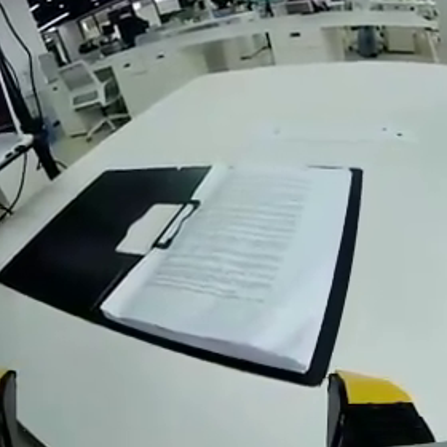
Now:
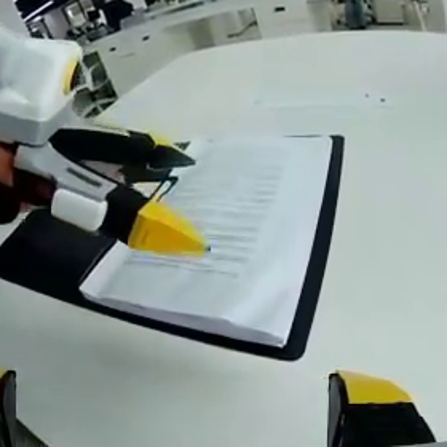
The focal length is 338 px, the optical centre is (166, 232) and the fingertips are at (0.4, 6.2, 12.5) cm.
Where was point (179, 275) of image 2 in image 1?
[202, 299]
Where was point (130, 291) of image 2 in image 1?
[152, 313]
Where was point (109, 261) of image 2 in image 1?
[130, 281]
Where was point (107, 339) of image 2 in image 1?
[124, 356]
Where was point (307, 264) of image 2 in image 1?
[329, 291]
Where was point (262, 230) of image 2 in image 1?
[285, 259]
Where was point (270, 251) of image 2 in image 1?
[293, 279]
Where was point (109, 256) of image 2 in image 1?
[130, 276]
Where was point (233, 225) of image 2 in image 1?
[256, 253]
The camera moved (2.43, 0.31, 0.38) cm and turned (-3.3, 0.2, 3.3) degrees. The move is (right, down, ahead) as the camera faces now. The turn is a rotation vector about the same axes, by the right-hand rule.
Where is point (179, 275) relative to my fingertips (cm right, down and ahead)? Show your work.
In image 1: (202, 299)
Lens distortion: small
Without the rotation = (202, 299) rotated by (3.3, -0.2, -3.3) degrees = (204, 277)
Disparity in x = 204 − 179 = 25 px
Pixels from centre = 204 − 166 = 38 px
Depth = (focal length × move right − pixels from centre × move ahead) / disparity = (338 × 2.43 − 38 × 0.38) / 25 = (821.34 − 14.44) / 25 = 806.9 / 25 = 32.3 cm
Right of the camera = (x − centre x) × depth / focal length = (179 − 166) × 32.3 / 338 = 1.2 cm
Down from the camera = (y − centre y) × depth / focal length = (275 − 232) × 32.3 / 338 = 4.1 cm
From the fingertips = (right, down, depth) − fingertips = (1.2, 4.1, 32.3) − (0.4, 6.2, 12.5) = (0.8, -2.1, 19.8) cm
Between the fingers? no
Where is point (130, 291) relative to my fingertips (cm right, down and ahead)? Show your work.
In image 1: (152, 313)
Lens distortion: small
Without the rotation = (152, 313) rotated by (3.3, -0.2, -3.3) degrees = (155, 293)
Disparity in x = 155 − 130 = 25 px
Pixels from centre = 155 − 166 = -11 px
Depth = (focal length × move right − pixels from centre × move ahead) / disparity = (338 × 2.43 − (-11) × 0.38) / 25 = (821.34 − (-4.18)) / 25 = 825.52 / 25 = 33.0 cm
Right of the camera = (x − centre x) × depth / focal length = (130 − 166) × 33.0 / 338 = -3.5 cm
Down from the camera = (y − centre y) × depth / focal length = (291 − 232) × 33.0 / 338 = 5.8 cm
From the fingertips = (right, down, depth) − fingertips = (-3.5, 5.8, 33.0) − (0.4, 6.2, 12.5) = (-3.9, -0.4, 20.5) cm
Between the fingers? no
